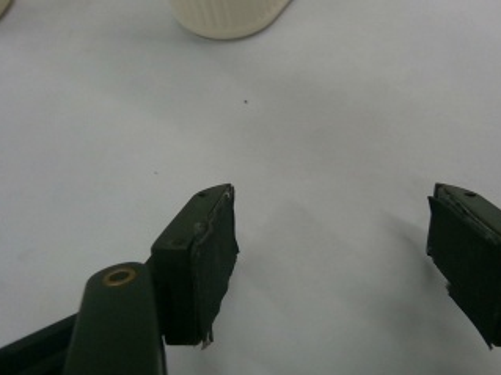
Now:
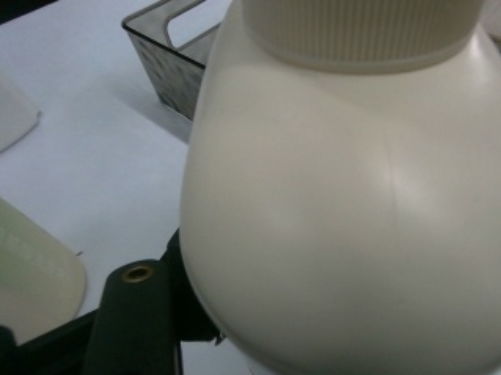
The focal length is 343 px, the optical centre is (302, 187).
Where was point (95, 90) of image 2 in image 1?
out of view
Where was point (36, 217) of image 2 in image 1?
out of view
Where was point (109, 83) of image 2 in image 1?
out of view
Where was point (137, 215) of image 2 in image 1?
out of view
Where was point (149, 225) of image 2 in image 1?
out of view
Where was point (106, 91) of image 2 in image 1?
out of view
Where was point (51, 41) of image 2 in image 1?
out of view
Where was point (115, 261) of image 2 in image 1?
out of view
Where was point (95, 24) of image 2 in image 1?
out of view
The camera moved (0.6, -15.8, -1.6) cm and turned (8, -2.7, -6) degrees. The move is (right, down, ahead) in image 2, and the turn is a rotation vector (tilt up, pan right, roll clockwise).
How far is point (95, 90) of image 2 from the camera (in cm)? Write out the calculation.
Match in image 1: out of view, so can't triangulate
Depth by eye ≈ 33.2 cm
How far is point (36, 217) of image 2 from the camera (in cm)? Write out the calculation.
Match in image 1: out of view, so can't triangulate
Depth by eye ≈ 25.0 cm
